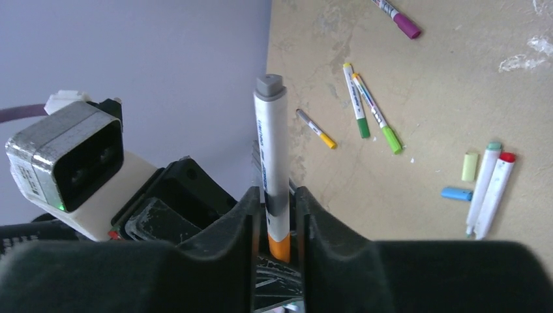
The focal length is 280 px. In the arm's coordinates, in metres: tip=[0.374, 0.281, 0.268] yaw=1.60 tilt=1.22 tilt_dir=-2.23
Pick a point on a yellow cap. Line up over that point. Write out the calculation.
Yellow cap: pixel (328, 141)
Going straight down, the gripper lands at: (528, 147)
Error right in the picture ≈ -0.295 m
Error up in the picture ≈ -0.044 m, ignoring height (the point only appears above the landing spot because of the viewpoint)
Picture right, in the arm's axes = (cos(yaw), sin(yaw)) = (cos(1.60), sin(1.60)) = (-0.029, 1.000)
Picture up, in the arm's axes = (-sin(yaw), cos(yaw)) = (-1.000, -0.029)
Move = error right · picture right + error up · picture up = -0.295 · (-0.029, 1.000) + (-0.044) · (-1.000, -0.029) = (0.053, -0.294) m
New position = tip + move = (0.374, 0.281) + (0.053, -0.294) = (0.427, -0.013) m
Distance to move = √(0.053² + (-0.294)²) = 0.299 m
Lined up before moving (within 0.02 m)? 0.299 ≥ 0.02, so no
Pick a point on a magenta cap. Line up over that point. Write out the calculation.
Magenta cap: pixel (405, 25)
Going straight down, the gripper lands at: (528, 147)
Error right in the picture ≈ -0.141 m
Error up in the picture ≈ 0.125 m
Picture right, in the arm's axes = (cos(yaw), sin(yaw)) = (cos(1.60), sin(1.60)) = (-0.029, 1.000)
Picture up, in the arm's axes = (-sin(yaw), cos(yaw)) = (-1.000, -0.029)
Move = error right · picture right + error up · picture up = -0.141 · (-0.029, 1.000) + 0.125 · (-1.000, -0.029) = (-0.121, -0.145) m
New position = tip + move = (0.374, 0.281) + (-0.121, -0.145) = (0.253, 0.136) m
Distance to move = √((-0.121)² + (-0.145)²) = 0.189 m
Lined up before moving (within 0.02 m)? 0.189 ≥ 0.02, so no
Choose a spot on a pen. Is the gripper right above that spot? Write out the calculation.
Pen: pixel (392, 140)
Going straight down, the gripper lands at: (528, 147)
Error right in the picture ≈ -0.148 m
Error up in the picture ≈ -0.018 m, ignoring height (the point only appears above the landing spot because of the viewpoint)
Picture right, in the arm's axes = (cos(yaw), sin(yaw)) = (cos(1.60), sin(1.60)) = (-0.029, 1.000)
Picture up, in the arm's axes = (-sin(yaw), cos(yaw)) = (-1.000, -0.029)
Move = error right · picture right + error up · picture up = -0.148 · (-0.029, 1.000) + (-0.018) · (-1.000, -0.029) = (0.022, -0.147) m
New position = tip + move = (0.374, 0.281) + (0.022, -0.147) = (0.396, 0.134) m
Distance to move = √(0.022² + (-0.147)²) = 0.149 m
Lined up (within 0.02 m)? 0.149 ≥ 0.02, so no
